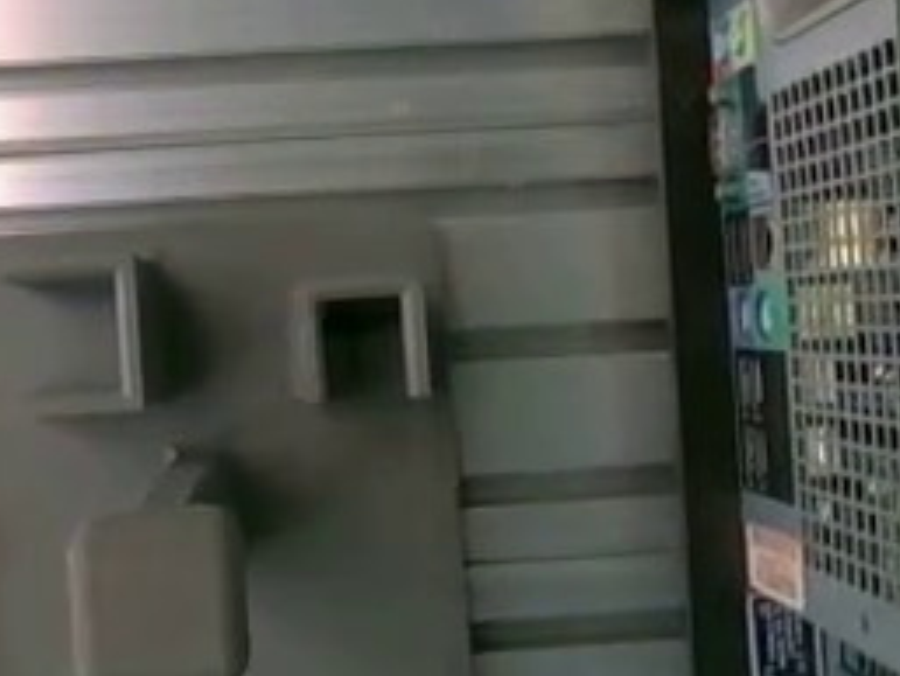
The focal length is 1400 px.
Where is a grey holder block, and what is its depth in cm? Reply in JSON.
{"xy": [358, 330], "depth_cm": 36.5}
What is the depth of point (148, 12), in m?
0.38
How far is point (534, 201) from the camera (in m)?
0.39
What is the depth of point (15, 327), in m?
0.37
